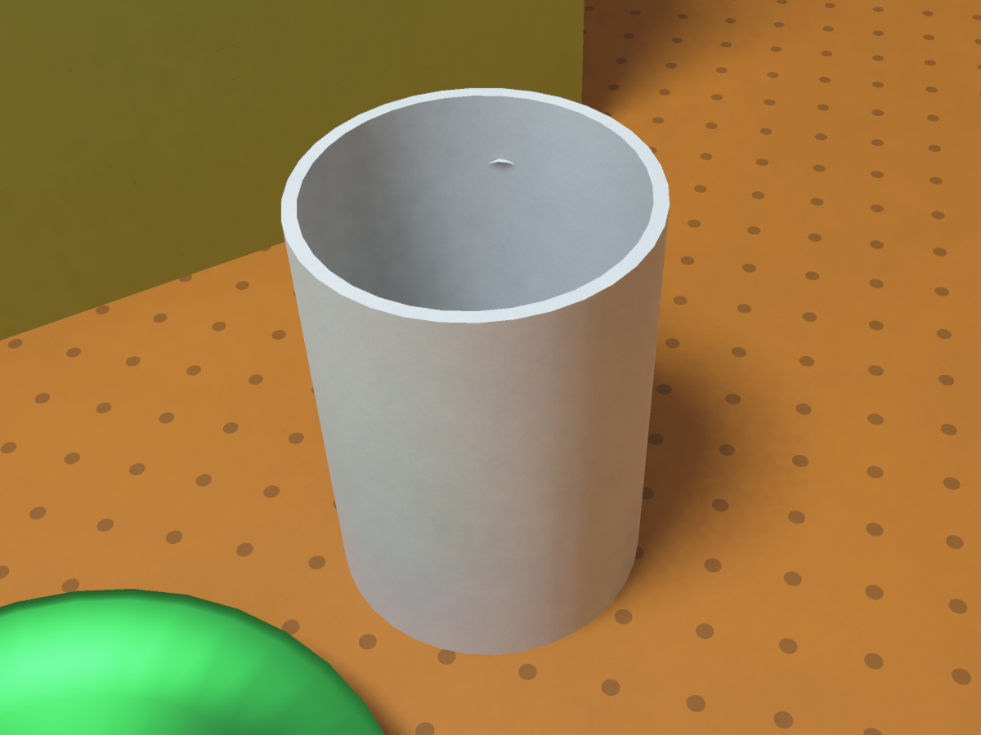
Input: Depth reading at the point at <32, 478>? Answer in cm. Roughly is fine.
Output: 32 centimeters
Input: At what distance from the camera does the point at <426, 69> appear? Answer in cm. Roughly is fine.
Output: 38 centimeters
Input: I want to know how far the mug at <484, 405> is from the camera. Answer in cm. Roughly is fine.
Output: 22 centimeters
Input: what is the distance from camera to the point at <187, 152> minus the distance to the point at <203, 655>
Answer in cm. Roughly is fine.
Output: 9 centimeters
